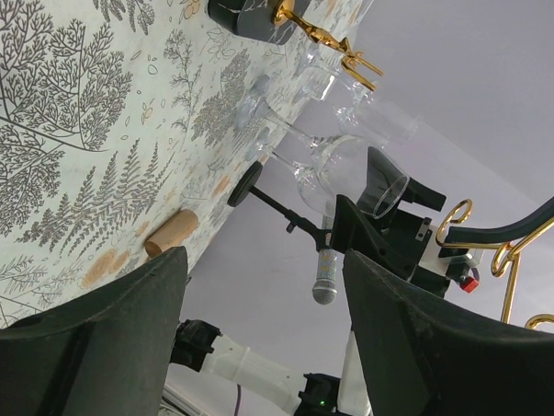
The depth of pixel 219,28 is 9.2 inches.
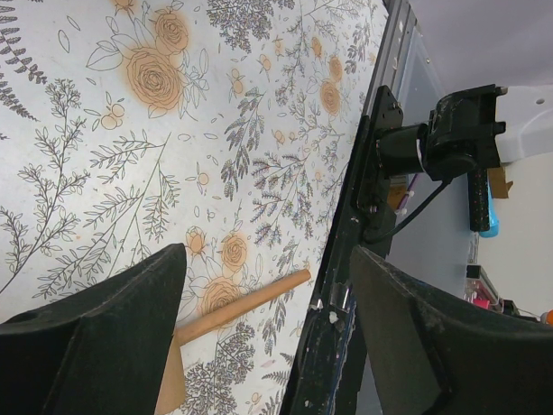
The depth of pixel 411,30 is 23.7 inches.
